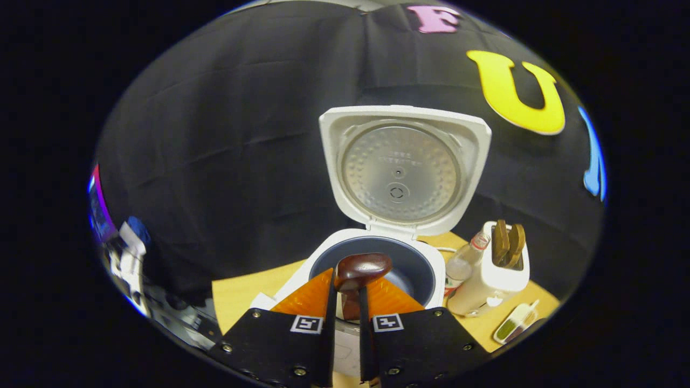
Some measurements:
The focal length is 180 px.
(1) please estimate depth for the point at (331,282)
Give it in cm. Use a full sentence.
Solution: The point at (331,282) sits 11.7cm from the camera.
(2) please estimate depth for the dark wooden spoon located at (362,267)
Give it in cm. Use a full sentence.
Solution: The dark wooden spoon located at (362,267) sits 9.9cm from the camera.
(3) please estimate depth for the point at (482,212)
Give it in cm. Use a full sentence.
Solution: The point at (482,212) sits 42.9cm from the camera.
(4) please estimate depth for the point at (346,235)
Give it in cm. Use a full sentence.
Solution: The point at (346,235) sits 33.3cm from the camera.
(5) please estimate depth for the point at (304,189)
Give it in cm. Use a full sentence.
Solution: The point at (304,189) sits 94.2cm from the camera.
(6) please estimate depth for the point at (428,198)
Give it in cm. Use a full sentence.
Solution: The point at (428,198) sits 24.7cm from the camera.
